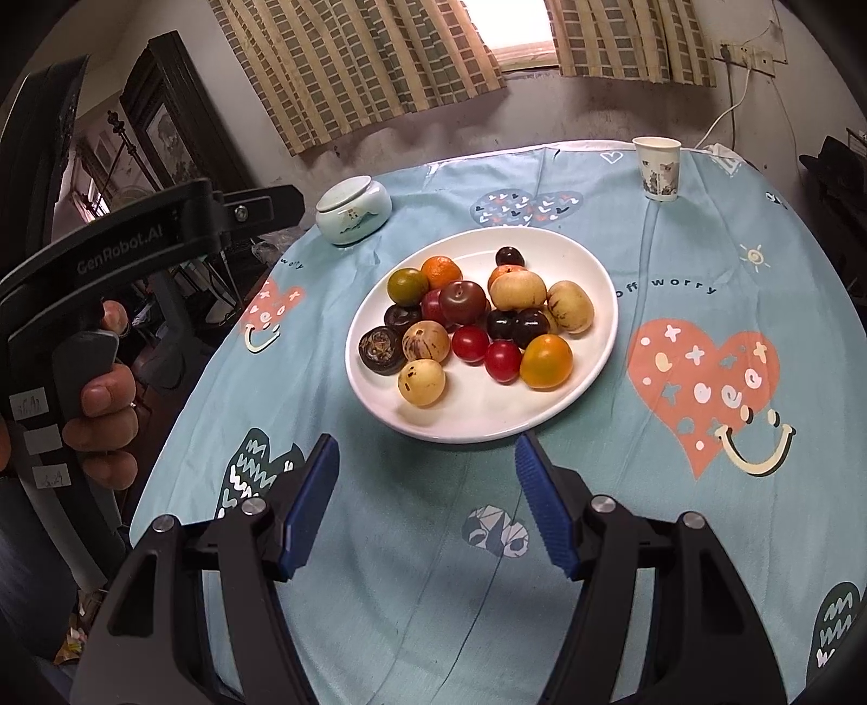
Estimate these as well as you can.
> Supposing the image were spun a quarter turn twice, would the pale round fruit @ column 422, row 378 lie to the right or left of the cup?
A) left
B) right
B
> Numbering the items starting from the image's right edge, which gets number 1, the cup or the pale round fruit @ column 422, row 378?
A) the cup
B) the pale round fruit
A
